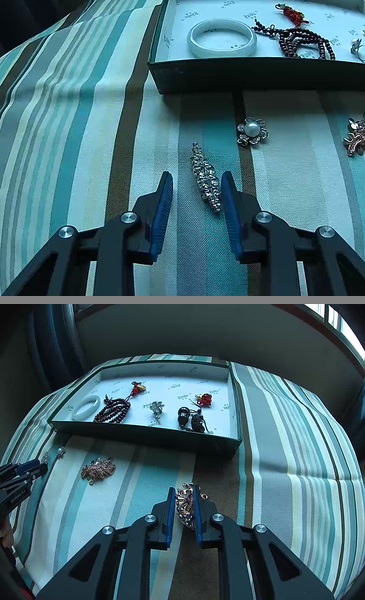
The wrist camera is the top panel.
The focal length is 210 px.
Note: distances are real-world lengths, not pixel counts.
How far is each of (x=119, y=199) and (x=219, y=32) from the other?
0.18 meters

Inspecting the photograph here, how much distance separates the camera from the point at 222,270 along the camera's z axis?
104 millimetres

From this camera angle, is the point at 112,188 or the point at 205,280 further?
the point at 112,188

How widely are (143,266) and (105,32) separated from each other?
263 mm

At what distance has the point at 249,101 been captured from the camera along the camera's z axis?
0.15 m

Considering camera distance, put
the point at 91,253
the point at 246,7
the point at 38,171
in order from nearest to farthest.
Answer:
the point at 91,253
the point at 38,171
the point at 246,7

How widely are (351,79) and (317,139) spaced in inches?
2.62

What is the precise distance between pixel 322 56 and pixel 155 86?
153 millimetres

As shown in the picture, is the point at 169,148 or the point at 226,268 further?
the point at 169,148

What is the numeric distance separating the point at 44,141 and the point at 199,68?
0.498 ft

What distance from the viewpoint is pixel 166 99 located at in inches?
6.44

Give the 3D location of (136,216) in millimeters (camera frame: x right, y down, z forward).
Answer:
(-19, 28, 82)

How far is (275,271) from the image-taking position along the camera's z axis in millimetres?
52

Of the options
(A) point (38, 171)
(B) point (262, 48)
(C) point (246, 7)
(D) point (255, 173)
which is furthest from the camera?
(C) point (246, 7)

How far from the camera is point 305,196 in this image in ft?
0.37

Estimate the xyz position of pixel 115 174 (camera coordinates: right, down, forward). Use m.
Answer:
(-0.047, 0.019, 0.141)

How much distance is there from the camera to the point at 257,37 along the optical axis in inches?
7.21

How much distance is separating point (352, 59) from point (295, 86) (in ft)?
0.34

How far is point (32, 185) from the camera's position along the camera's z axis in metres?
0.15

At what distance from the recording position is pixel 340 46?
165 mm

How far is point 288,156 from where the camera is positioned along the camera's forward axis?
0.13m

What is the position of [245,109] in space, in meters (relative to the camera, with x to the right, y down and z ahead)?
(0.047, -0.028, 0.149)

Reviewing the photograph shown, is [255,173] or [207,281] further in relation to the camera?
[255,173]
